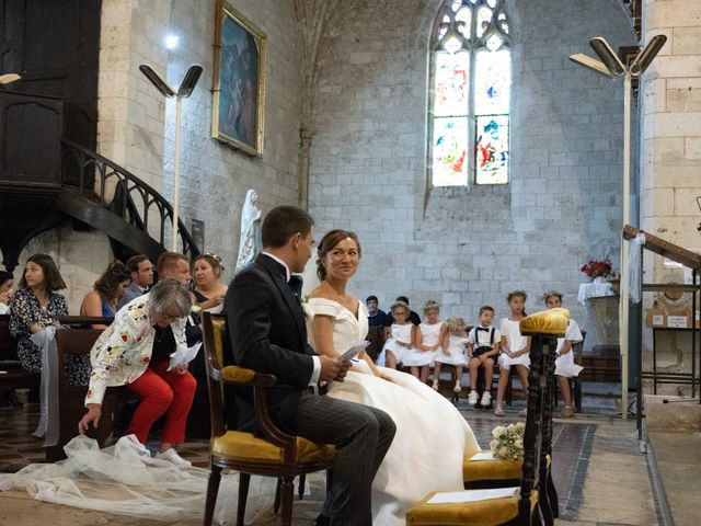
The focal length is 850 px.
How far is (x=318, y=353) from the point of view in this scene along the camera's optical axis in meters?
3.52

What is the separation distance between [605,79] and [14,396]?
10274mm

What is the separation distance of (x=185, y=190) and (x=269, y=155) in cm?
287

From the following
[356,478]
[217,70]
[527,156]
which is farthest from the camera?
[527,156]

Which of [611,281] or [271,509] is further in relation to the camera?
[611,281]

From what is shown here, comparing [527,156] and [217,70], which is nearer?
[217,70]

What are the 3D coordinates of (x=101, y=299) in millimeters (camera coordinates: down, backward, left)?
(244, -5637, 1658)

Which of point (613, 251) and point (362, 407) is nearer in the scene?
point (362, 407)

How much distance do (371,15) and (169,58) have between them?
17.7 feet

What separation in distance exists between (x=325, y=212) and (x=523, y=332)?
12621mm

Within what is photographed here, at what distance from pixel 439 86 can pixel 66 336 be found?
37.3ft

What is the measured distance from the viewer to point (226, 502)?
3.62 metres

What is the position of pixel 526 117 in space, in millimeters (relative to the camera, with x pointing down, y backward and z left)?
(-2418, -14117, -2929)

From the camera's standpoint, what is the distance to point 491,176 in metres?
14.6

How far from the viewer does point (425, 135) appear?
48.4 feet

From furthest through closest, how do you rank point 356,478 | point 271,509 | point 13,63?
point 13,63 → point 271,509 → point 356,478

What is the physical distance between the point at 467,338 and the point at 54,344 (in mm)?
4662

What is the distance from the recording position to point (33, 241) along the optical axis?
9562mm

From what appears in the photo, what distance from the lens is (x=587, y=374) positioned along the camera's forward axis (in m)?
9.07

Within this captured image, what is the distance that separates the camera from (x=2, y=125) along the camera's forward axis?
8.65m

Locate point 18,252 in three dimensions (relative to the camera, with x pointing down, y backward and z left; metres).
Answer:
(-0.11, -9.20, 3.61)

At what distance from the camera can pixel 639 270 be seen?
6.29 metres

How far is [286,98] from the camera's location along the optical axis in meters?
14.6
